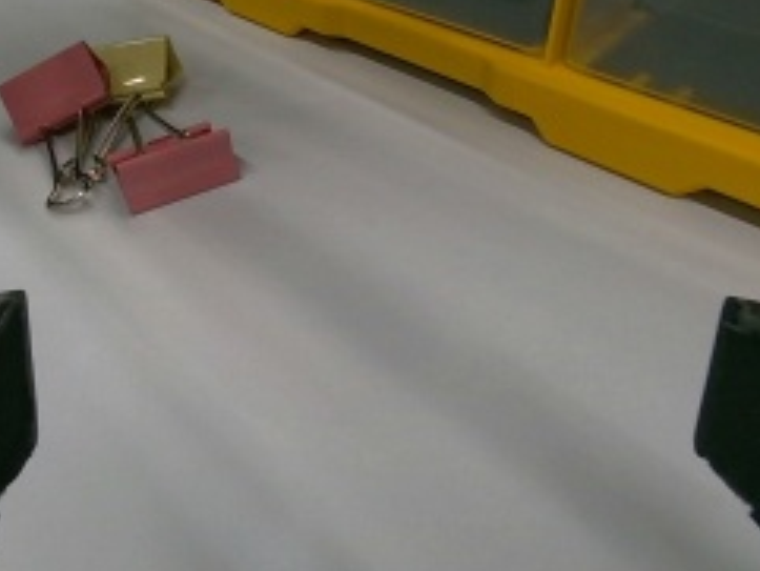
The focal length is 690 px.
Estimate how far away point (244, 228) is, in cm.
23.5
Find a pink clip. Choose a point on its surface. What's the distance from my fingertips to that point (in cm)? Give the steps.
Where the fingertips would meet: at (349, 302), depth ≈ 11.2 cm
Pink clip: at (181, 165), depth ≈ 24.3 cm
Ahead = object depth − fingertip depth = 24.3 − 11.2 = 13.1 cm
Right of the fingertips ≈ -4.9 cm
Down from the fingertips ≈ -4.1 cm
Distance = √(ahead² + right² + down²) = √(13.1² + (-4.9)² + (-4.1)²) = 14.6 cm
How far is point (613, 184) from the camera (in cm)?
23.6
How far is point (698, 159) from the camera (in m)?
0.215
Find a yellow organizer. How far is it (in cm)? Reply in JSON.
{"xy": [711, 26], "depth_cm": 20.6}
